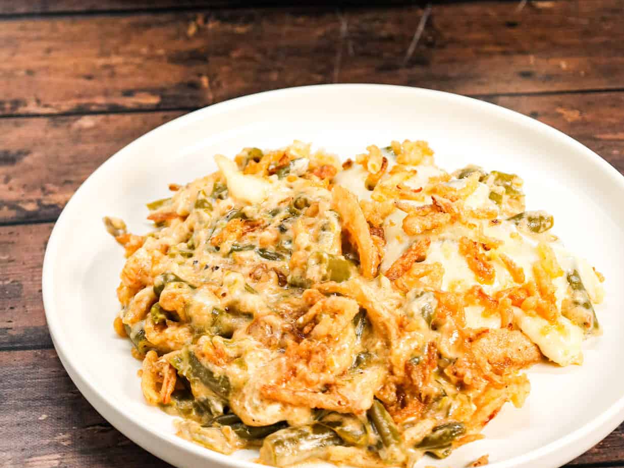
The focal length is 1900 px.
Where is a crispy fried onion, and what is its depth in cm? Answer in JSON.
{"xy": [359, 230], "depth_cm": 64.9}
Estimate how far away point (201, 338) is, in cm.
63.4
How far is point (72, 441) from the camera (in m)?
0.658
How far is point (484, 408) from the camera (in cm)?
62.3
